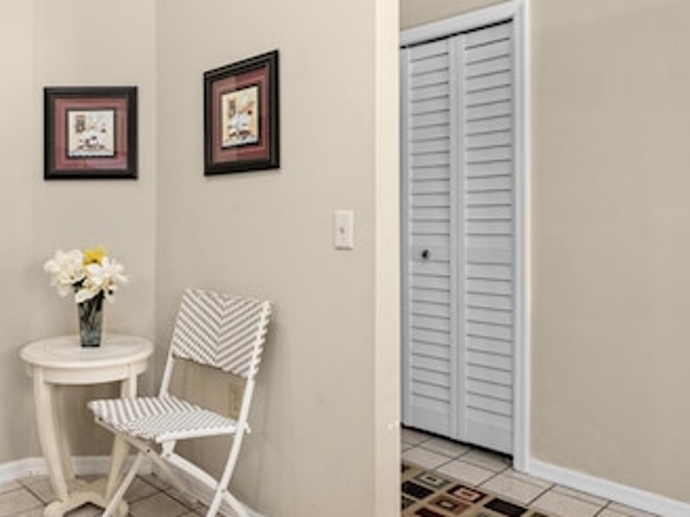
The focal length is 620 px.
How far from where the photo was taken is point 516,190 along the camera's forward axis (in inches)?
116

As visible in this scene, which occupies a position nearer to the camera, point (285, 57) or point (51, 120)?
point (285, 57)

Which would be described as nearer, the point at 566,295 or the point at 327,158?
the point at 327,158

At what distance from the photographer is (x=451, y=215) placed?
126 inches

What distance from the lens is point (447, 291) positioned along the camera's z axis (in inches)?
127

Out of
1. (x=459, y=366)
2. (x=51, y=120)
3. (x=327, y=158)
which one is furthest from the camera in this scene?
(x=459, y=366)

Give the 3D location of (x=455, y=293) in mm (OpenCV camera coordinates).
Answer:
(511, 164, 3197)

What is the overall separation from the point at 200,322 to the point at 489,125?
1.65 m

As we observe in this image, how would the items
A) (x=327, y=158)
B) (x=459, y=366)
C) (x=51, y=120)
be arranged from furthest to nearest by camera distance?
(x=459, y=366) → (x=51, y=120) → (x=327, y=158)

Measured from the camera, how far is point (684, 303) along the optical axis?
8.49 ft

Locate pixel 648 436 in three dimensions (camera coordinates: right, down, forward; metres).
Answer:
(1.14, 0.68, 2.70)

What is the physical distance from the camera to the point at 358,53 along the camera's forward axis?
1.92 metres

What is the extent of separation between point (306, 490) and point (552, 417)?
50.4 inches

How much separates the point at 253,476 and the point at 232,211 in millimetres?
998

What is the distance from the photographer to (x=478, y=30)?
3037 millimetres

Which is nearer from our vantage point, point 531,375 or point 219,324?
point 219,324

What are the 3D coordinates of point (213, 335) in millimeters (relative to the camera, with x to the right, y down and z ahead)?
(-496, 284, 2270)

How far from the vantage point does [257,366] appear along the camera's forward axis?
2.16 meters

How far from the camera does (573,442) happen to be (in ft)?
9.45

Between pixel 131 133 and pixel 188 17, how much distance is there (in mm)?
555

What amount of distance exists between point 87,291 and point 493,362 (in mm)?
1894

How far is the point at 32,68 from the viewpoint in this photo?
252 centimetres

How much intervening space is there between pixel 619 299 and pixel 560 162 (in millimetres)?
605
